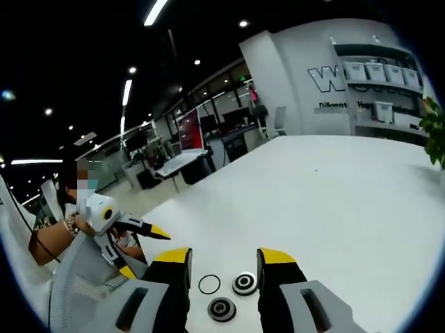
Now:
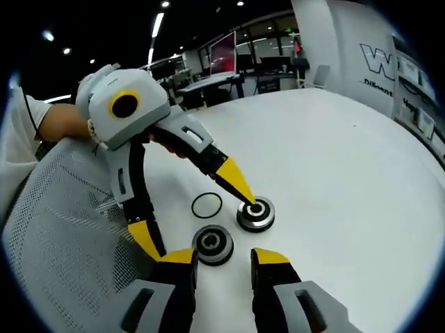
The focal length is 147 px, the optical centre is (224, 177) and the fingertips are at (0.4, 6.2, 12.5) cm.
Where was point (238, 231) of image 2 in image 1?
[236, 297]
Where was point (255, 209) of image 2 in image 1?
[243, 281]
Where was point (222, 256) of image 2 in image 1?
[229, 316]
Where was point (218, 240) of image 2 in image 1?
[225, 306]
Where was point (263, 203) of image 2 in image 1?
[248, 276]
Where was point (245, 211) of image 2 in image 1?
[237, 284]
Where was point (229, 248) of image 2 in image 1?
[232, 309]
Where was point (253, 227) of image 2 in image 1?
[246, 292]
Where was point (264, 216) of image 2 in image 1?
[251, 284]
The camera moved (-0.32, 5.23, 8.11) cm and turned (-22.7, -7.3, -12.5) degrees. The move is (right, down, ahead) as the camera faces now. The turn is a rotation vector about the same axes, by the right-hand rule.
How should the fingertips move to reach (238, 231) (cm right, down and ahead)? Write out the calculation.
Match in image 1: (236, 297)
Lens distortion: too large to triangulate
Depth by eye ≈ 16.2 cm
Right of the camera ≈ 1.7 cm
Down from the camera ≈ 6.3 cm
From the fingertips = (right, down, depth) - fingertips = (1.7, 6.3, 16.2) - (0.4, 6.2, 12.5) = (1.3, 0.1, 3.7) cm
Would the fingertips close on that exact spot? no
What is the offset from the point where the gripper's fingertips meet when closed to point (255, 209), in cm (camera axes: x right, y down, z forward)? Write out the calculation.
Match in image 1: (243, 281)
Lens distortion: too large to triangulate
Depth by eye ≈ 15.9 cm
Right of the camera ≈ 3.5 cm
Down from the camera ≈ 3.6 cm
From the fingertips = (right, down, depth) - fingertips = (3.5, 3.6, 15.9) - (0.4, 6.2, 12.5) = (3.1, -2.6, 3.4) cm
Would the fingertips close on that exact spot? no
